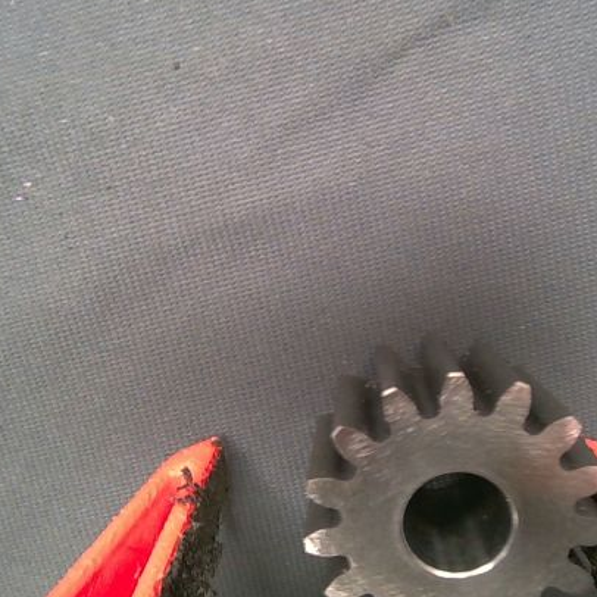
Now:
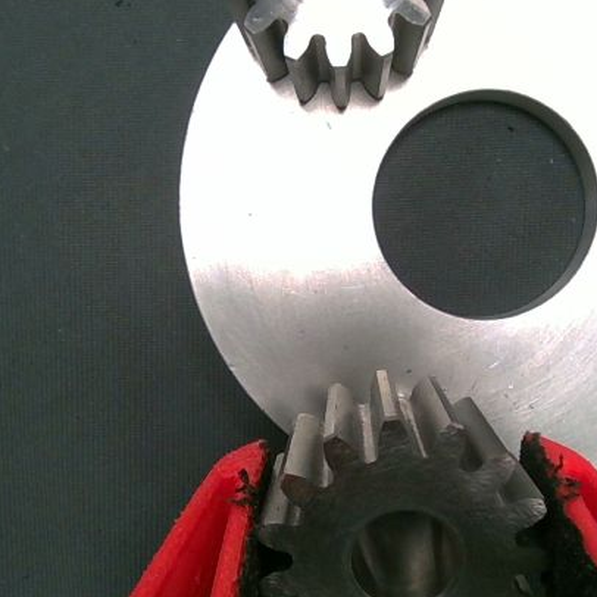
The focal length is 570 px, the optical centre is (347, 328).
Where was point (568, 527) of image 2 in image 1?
on the gripper
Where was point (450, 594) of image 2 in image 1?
on the gripper
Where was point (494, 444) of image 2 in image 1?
on the gripper
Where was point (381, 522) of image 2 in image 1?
on the gripper
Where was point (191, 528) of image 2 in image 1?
on the gripper
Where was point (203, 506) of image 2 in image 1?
on the gripper
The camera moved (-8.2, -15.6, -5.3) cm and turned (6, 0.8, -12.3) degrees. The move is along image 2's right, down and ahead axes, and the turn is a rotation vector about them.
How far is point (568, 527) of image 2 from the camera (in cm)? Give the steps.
Same point in image 1: it moves with the camera, so can't triangulate
Estimated depth ≈ 7.5 cm
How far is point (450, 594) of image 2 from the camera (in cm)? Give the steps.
Same point in image 1: it moves with the camera, so can't triangulate
Estimated depth ≈ 8.0 cm
